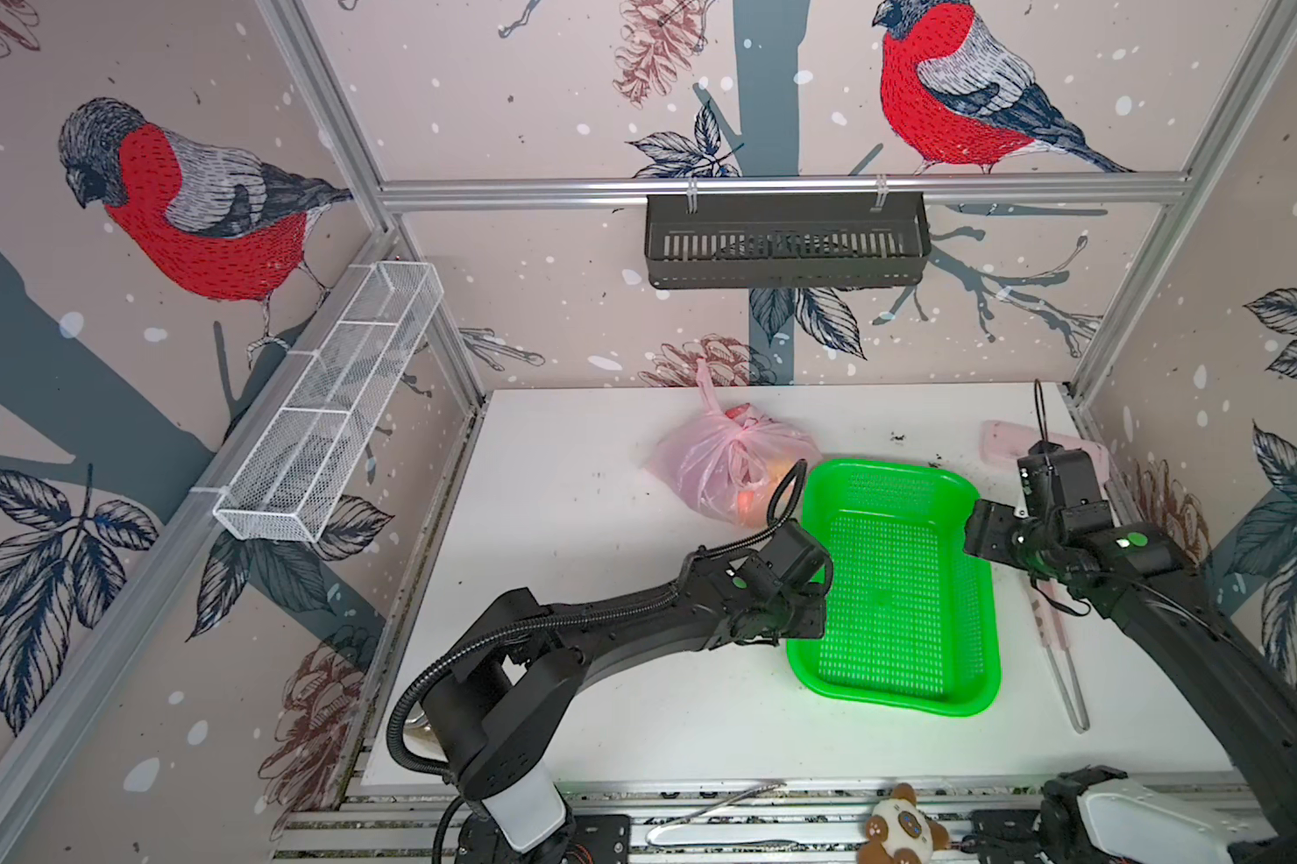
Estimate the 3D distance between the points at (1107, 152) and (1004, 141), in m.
0.16
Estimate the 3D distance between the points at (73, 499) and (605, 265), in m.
0.73
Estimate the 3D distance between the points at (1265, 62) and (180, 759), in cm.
147.8
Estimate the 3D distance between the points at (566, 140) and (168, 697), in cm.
81.8
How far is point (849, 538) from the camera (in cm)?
103.2
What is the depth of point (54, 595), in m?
0.53
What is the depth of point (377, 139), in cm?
92.6
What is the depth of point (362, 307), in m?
0.90
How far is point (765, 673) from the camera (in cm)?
89.4
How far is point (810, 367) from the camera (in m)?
1.27
